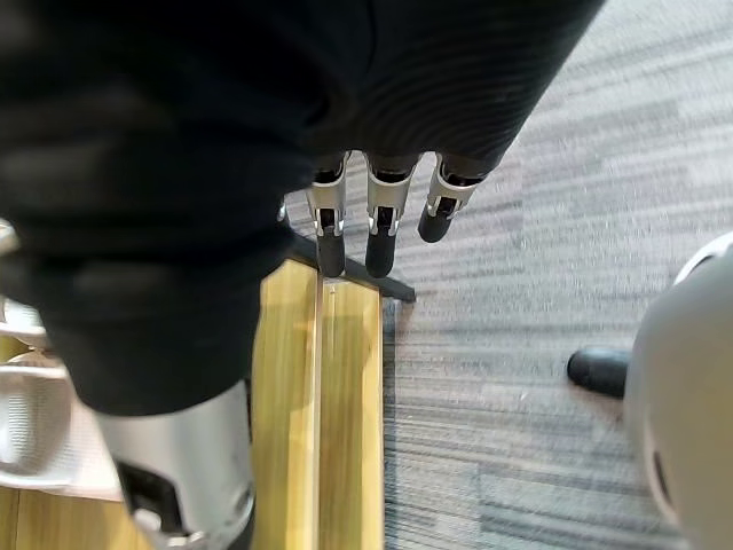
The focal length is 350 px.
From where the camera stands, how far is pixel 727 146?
0.445 metres

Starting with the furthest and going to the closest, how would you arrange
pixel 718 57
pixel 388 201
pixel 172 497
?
pixel 718 57 > pixel 388 201 > pixel 172 497

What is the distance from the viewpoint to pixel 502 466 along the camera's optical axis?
533 millimetres

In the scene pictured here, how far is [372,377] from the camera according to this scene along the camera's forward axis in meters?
0.551

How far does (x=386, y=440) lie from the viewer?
0.624m

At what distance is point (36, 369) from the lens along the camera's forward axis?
24.1 cm

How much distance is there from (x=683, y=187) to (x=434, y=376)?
44.4 centimetres

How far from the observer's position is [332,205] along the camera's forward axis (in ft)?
0.441

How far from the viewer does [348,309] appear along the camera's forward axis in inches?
22.93

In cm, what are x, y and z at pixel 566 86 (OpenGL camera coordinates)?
(33.5, 32.1, -55.4)

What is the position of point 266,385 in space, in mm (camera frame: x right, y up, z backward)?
(-102, -110, -388)

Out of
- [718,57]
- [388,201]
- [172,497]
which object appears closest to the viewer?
[172,497]

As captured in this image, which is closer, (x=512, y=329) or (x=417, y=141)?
(x=417, y=141)

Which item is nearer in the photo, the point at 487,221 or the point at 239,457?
the point at 239,457

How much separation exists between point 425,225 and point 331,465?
0.511m

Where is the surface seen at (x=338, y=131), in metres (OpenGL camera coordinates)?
(-0.004, 0.029, -0.065)

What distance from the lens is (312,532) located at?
37.6cm

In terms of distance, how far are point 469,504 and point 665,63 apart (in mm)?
723

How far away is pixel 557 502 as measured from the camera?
1.617 feet

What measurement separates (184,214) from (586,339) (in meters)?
0.582

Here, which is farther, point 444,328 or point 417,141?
point 444,328

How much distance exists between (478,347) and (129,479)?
569 mm

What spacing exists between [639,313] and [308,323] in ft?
1.475
